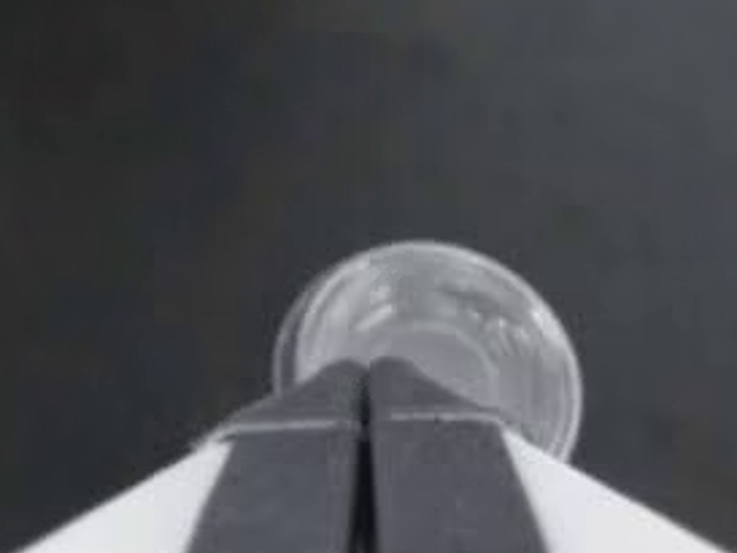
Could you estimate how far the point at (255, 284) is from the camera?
The point at (255, 284) sits 0.277 m from the camera.
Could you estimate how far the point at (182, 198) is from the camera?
The point at (182, 198) sits 0.280 m from the camera.
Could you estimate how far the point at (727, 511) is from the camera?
The point at (727, 511) sits 0.283 m from the camera.
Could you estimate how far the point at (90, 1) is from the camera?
The point at (90, 1) sits 0.292 m from the camera.
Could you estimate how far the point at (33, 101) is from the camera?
The point at (33, 101) sits 0.281 m from the camera.
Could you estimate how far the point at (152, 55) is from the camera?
The point at (152, 55) sits 0.291 m from the camera.
